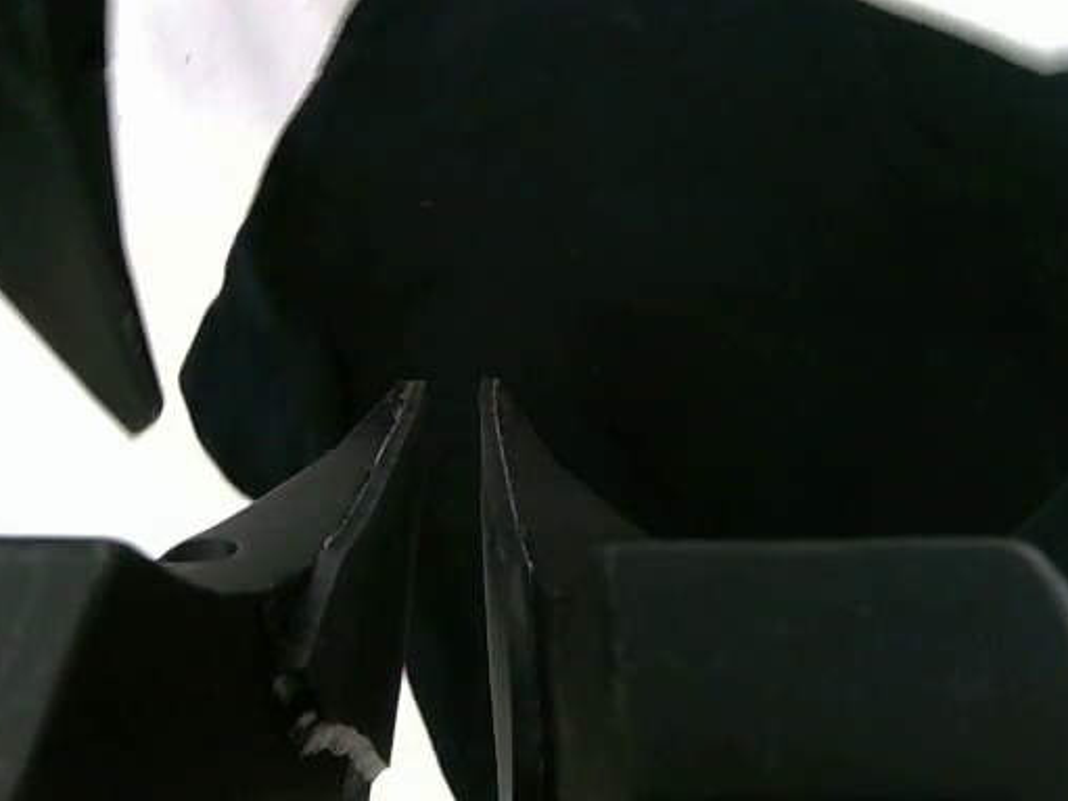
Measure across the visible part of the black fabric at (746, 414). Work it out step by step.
Physical span ~ 24.4 cm
Edge pixels: (230, 258), (1040, 504)
Apparent span = sqrt((1040 - 230)**2 + (504 - 258)**2) = 847 px
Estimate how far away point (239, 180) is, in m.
0.334
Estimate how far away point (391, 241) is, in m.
0.258
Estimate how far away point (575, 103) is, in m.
0.233
